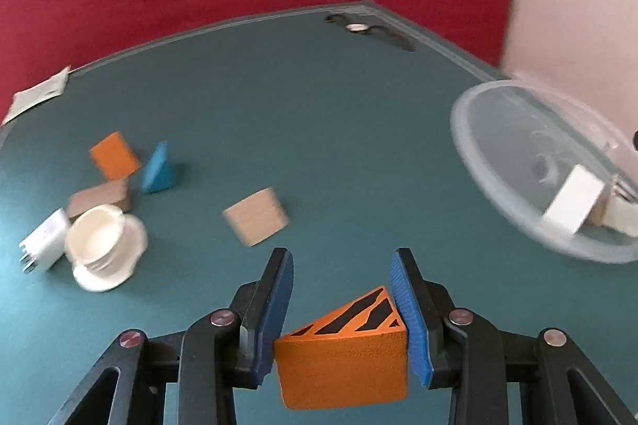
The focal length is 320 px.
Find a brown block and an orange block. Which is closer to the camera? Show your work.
Brown block: at (257, 216), depth: about 20.2 cm
Orange block: at (112, 155), depth: about 23.0 cm
Comparison: 20.2 < 23.0
Answer: brown block
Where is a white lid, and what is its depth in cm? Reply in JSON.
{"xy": [520, 137], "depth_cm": 28.7}
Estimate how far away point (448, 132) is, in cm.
29.2
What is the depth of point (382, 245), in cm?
20.1
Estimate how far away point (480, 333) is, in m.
0.067
